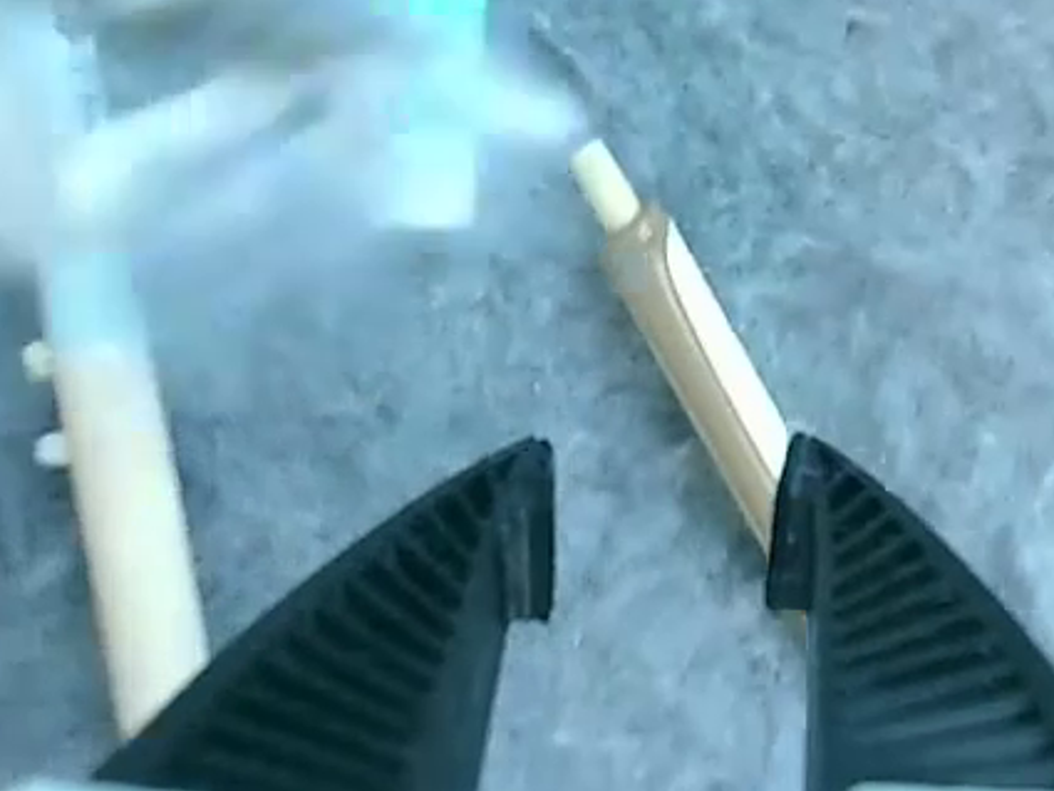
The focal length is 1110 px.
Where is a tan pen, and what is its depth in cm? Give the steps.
Location: (648, 264)
Edges: (657, 358), (724, 320)
Apparent size = sqrt((724 - 657)^2 + (358 - 320)^2) = 77 px
Actual size ≈ 1.1 cm
Distance = focal length * actual size / apparent size = 1110 * 1.1 / 77 = 15.9 cm
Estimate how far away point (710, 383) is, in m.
0.15
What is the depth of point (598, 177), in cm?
15.2
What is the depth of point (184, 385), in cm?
15.4
